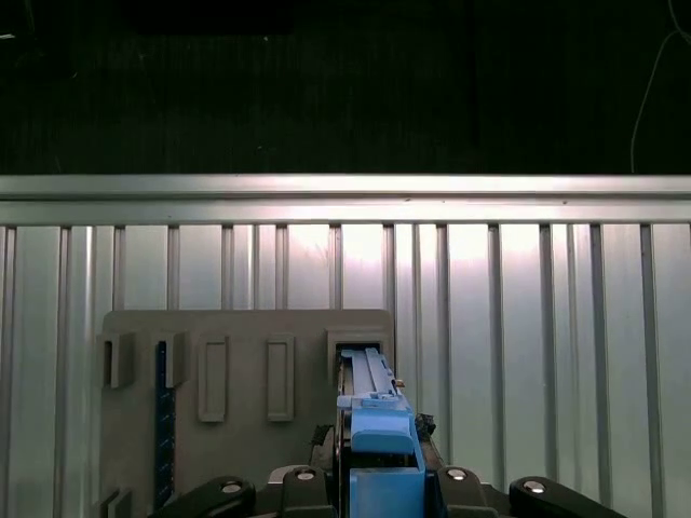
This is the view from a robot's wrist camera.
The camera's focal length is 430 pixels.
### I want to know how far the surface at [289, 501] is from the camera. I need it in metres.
around 0.099 metres

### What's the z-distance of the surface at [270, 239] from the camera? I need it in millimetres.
around 315 millimetres

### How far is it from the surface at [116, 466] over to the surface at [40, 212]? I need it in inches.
around 7.5 inches

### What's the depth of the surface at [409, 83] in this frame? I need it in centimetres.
around 113.2 centimetres

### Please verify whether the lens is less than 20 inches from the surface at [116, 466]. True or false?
true

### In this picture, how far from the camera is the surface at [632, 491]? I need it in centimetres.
around 31.4 centimetres

